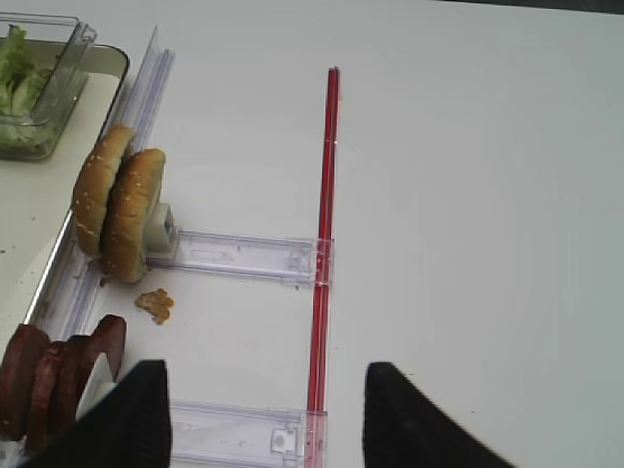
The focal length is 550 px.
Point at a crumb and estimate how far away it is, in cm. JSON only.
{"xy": [156, 302], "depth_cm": 37.9}
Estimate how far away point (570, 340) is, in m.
0.371
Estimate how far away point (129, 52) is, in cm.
54.0
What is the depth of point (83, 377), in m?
0.294
